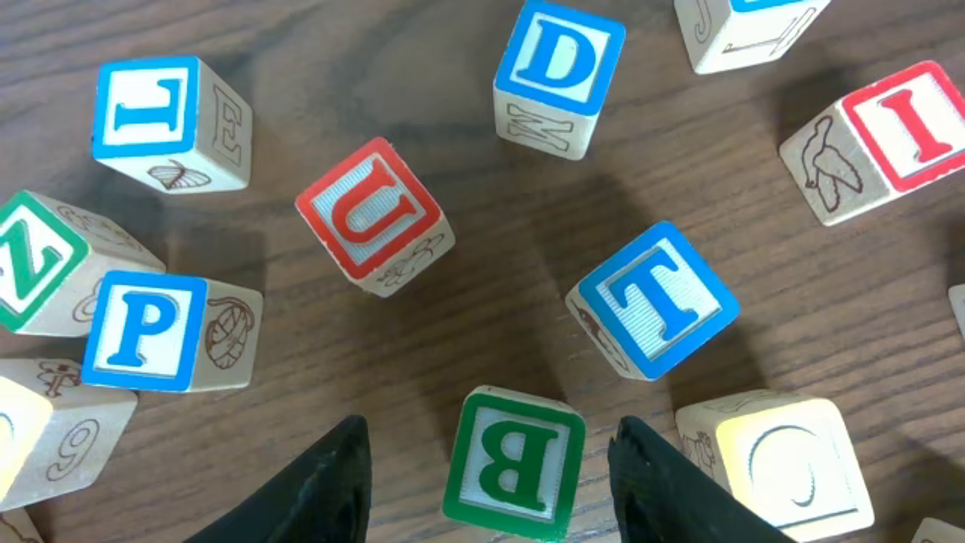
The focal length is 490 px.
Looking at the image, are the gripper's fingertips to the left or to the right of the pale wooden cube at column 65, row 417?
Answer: Right.
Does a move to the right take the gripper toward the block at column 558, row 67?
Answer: Yes.
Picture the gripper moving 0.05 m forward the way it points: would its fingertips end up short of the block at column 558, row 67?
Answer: Yes.
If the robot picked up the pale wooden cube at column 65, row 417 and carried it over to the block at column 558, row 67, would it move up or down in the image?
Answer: Up.
